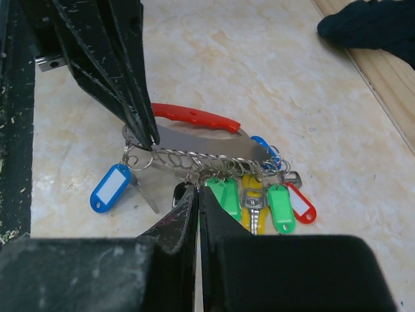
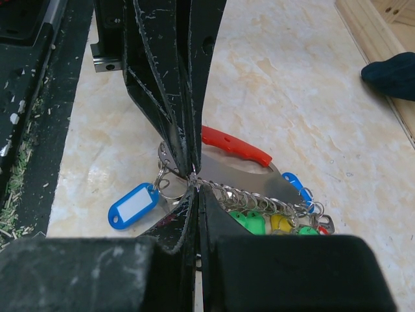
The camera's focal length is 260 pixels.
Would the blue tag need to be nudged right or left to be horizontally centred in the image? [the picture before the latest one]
right

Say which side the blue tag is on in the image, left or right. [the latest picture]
left

